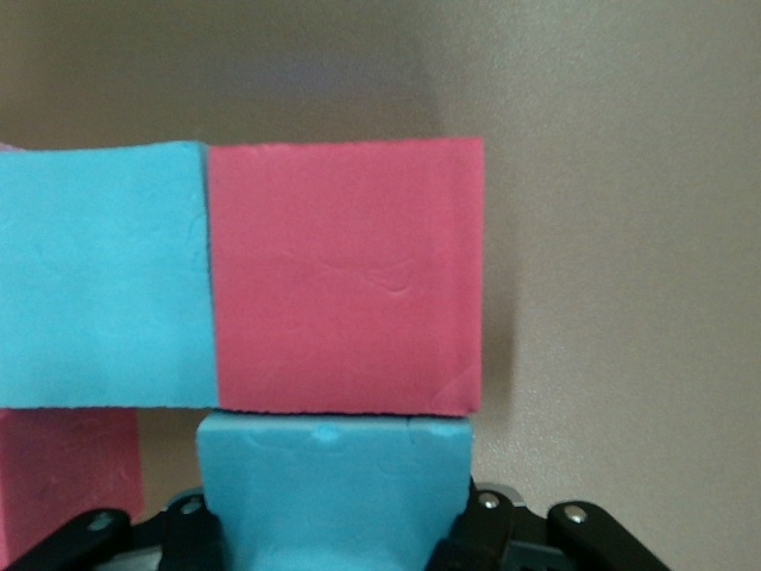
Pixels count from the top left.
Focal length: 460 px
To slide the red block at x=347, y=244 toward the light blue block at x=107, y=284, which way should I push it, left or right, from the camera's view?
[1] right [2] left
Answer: [2] left
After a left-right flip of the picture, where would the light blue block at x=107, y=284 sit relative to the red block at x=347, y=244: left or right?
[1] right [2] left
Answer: [1] right
